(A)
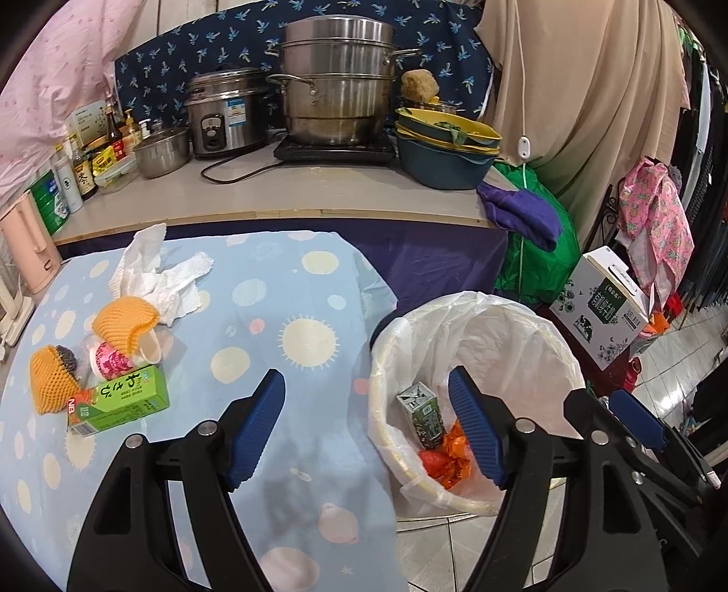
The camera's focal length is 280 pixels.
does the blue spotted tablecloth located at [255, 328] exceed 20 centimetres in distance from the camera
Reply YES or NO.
YES.
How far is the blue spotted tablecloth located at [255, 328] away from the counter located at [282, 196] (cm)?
Approx. 27.6 centimetres.
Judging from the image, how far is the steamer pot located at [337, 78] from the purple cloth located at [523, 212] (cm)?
Approx. 45.6 centimetres.
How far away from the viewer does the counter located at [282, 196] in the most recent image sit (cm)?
Approx. 47.3 centimetres.
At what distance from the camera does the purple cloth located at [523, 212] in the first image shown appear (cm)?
Approx. 44.4 centimetres.
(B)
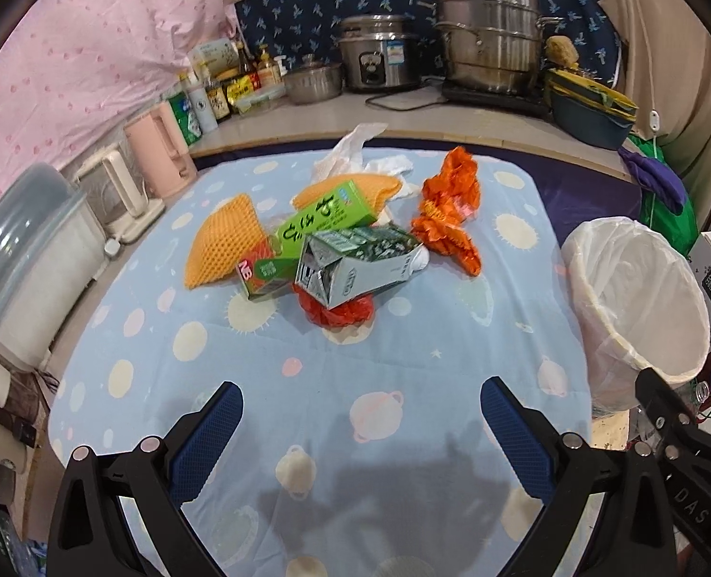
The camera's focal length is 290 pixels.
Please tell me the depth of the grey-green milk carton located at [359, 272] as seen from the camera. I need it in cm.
Approx. 21.6 centimetres.
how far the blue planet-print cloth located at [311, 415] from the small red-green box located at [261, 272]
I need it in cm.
Approx. 14.6 centimetres.
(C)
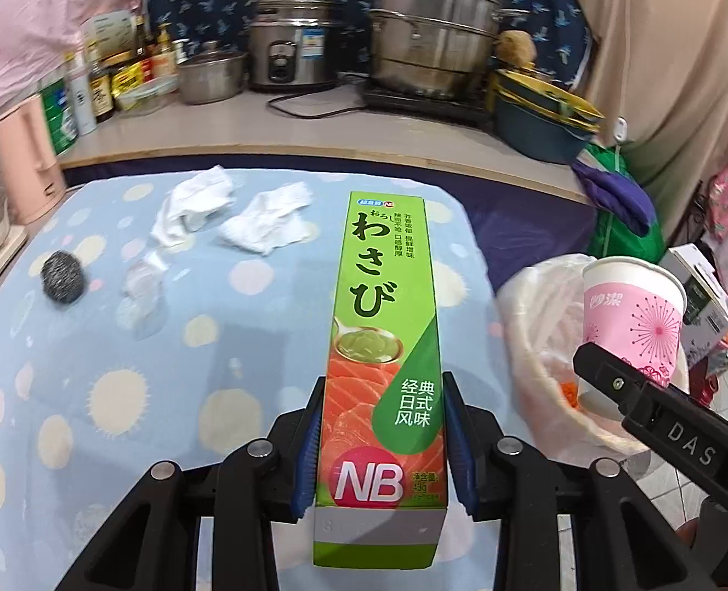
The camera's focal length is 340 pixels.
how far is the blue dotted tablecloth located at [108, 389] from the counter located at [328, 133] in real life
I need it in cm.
Approx. 49.2 centimetres.
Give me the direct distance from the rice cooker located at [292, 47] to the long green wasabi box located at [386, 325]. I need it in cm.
Approx. 75.5 centimetres.
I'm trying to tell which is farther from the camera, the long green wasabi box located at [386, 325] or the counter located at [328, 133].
The counter.
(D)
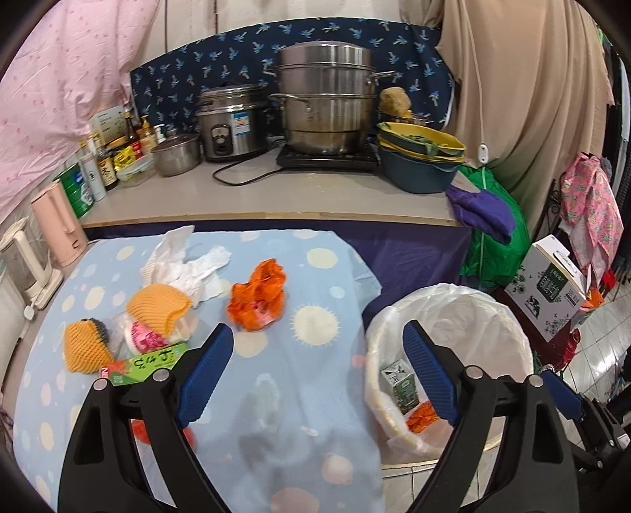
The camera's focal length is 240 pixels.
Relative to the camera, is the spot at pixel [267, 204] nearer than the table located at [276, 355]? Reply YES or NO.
NO.
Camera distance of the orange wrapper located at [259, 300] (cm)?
Approx. 30.6 centimetres.
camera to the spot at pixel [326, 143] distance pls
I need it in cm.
Approx. 60.6 centimetres.
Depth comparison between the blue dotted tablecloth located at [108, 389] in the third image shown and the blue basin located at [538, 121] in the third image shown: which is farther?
The blue basin.
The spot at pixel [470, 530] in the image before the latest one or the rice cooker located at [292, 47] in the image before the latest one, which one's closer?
The spot at pixel [470, 530] in the image before the latest one.
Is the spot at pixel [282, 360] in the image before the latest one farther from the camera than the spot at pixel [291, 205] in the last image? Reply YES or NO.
NO.
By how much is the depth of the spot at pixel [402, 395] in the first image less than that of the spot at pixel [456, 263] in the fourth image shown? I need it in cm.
27.9 centimetres.
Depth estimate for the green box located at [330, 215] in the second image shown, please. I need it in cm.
Approx. 25.2 centimetres.
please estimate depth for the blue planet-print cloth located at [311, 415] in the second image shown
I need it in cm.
Approx. 22.1 centimetres.
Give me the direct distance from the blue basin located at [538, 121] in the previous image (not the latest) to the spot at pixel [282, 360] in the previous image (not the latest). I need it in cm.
Approx. 57.7 centimetres.
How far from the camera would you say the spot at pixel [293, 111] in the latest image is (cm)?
Approx. 54.5 centimetres.
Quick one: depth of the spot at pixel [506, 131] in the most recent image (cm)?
Approx. 61.3 centimetres.
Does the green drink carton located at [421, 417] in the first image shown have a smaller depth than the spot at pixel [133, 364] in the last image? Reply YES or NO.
NO.
